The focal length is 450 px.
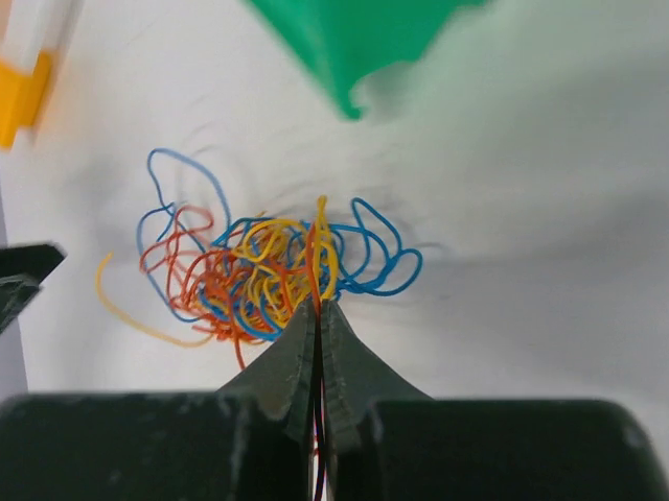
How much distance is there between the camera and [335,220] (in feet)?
0.708

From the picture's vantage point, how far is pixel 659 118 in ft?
0.431

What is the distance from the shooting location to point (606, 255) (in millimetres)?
143

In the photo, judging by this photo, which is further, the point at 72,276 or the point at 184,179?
the point at 72,276

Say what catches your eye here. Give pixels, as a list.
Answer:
- cables [255,266]

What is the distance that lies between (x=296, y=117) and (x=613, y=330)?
164mm

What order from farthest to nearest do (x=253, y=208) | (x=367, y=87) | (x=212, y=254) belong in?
(x=212, y=254) > (x=253, y=208) > (x=367, y=87)

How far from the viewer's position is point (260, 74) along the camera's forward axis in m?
0.241

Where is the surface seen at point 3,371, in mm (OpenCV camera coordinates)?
(-498, 181, 658)

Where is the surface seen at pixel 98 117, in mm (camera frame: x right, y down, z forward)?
(-202, -114, 381)

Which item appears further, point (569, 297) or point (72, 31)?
point (72, 31)

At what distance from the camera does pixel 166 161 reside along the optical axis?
31.3 centimetres

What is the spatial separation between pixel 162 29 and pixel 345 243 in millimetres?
209

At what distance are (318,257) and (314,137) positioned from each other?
0.193 ft

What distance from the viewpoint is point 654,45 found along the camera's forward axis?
131 millimetres

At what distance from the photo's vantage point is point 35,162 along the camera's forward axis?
1.671 feet

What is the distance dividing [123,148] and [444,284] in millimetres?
290

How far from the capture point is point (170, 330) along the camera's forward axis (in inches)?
13.07
